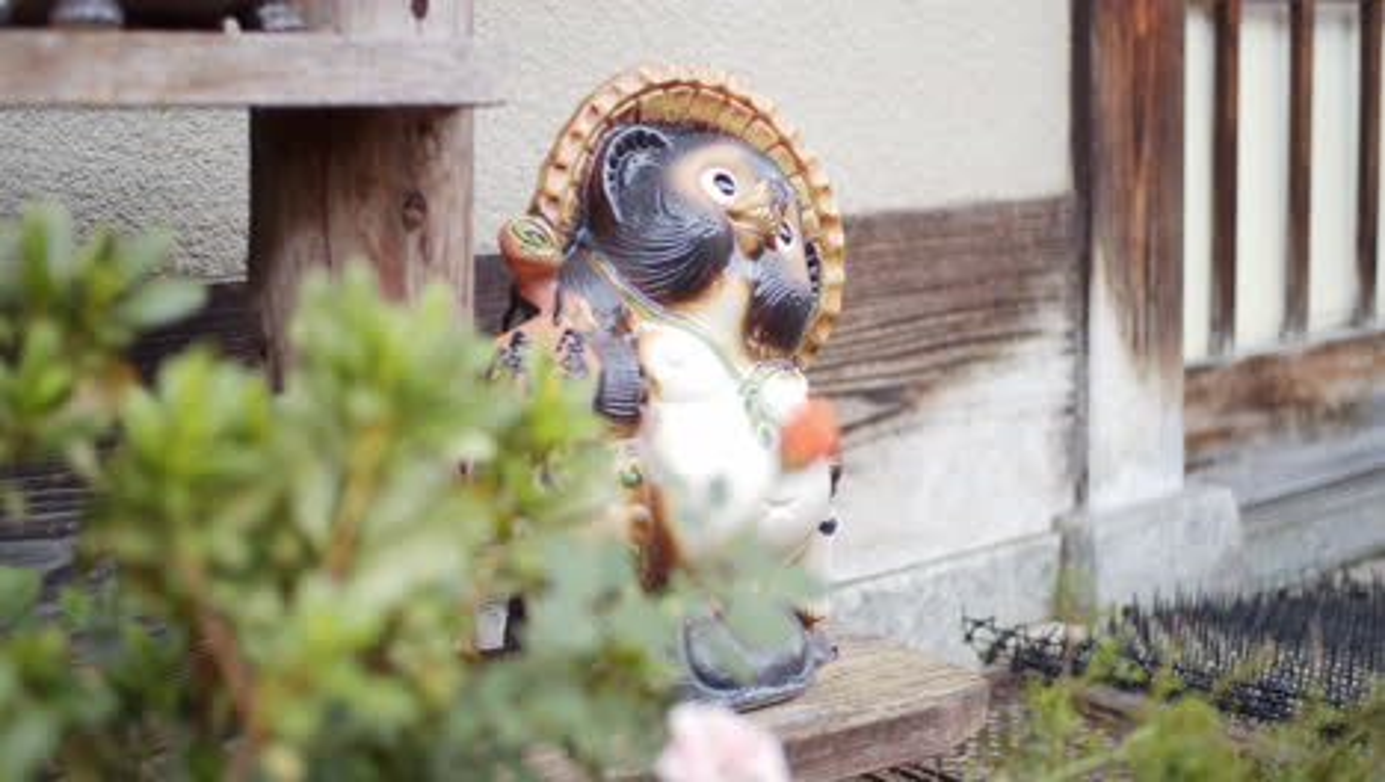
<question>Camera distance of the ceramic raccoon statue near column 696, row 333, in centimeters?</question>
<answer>254.1 centimeters</answer>
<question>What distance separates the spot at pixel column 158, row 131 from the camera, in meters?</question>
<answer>2.908 meters</answer>
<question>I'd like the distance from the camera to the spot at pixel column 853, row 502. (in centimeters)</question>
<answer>368.0 centimeters</answer>
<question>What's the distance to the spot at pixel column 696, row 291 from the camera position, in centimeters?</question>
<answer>255.3 centimeters</answer>
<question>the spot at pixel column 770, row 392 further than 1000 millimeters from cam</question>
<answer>yes</answer>
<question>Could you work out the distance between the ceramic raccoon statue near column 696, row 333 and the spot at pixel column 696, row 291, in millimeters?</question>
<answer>40 millimeters</answer>
